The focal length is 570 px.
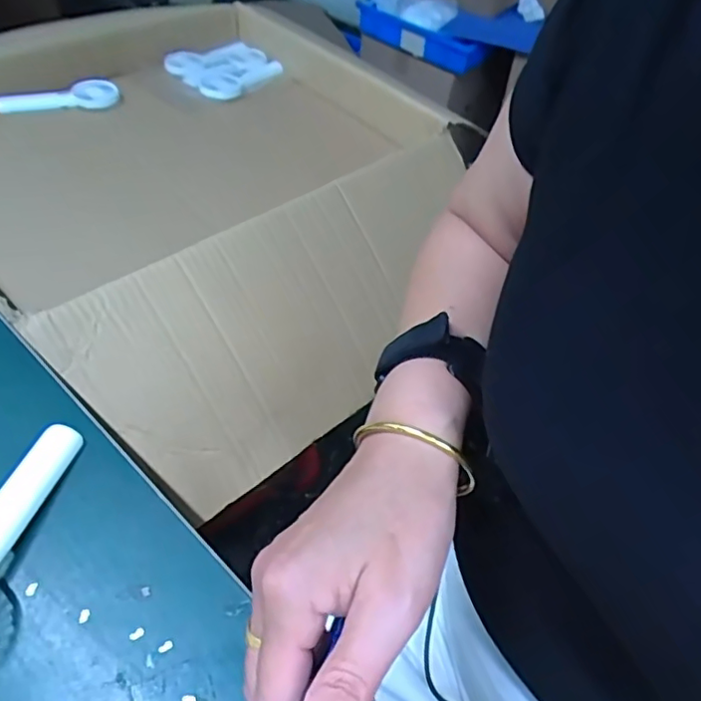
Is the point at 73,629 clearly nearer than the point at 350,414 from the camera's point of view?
Yes

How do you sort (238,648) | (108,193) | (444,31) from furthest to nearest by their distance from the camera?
(444,31)
(108,193)
(238,648)

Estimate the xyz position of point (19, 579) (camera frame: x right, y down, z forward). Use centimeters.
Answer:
(-17.9, 12.3, 30.8)

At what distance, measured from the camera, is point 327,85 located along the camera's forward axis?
0.822 m

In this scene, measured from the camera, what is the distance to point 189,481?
1.556ft

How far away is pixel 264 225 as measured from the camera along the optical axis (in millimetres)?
540

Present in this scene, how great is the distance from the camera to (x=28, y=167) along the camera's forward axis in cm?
73.7

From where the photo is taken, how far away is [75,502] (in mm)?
335

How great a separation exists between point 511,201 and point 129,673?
0.315 metres

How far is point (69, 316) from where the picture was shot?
43.8 centimetres

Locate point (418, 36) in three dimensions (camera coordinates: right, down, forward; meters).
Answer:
(0.189, -0.870, 1.580)

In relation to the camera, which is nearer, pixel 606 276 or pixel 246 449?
pixel 606 276

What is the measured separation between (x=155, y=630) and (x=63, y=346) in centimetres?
23.4

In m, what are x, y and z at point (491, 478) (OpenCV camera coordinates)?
(0.076, 0.069, 0.308)

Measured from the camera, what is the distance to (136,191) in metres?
0.863

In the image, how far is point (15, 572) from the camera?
0.311 meters

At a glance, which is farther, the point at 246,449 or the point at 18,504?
the point at 246,449

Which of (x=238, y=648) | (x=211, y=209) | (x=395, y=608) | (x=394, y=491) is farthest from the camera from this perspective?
(x=211, y=209)

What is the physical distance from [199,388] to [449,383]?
0.271m

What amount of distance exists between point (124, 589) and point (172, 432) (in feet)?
0.578

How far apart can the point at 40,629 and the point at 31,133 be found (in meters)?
0.625

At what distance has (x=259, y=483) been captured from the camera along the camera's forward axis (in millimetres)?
506

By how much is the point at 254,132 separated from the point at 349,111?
147 mm
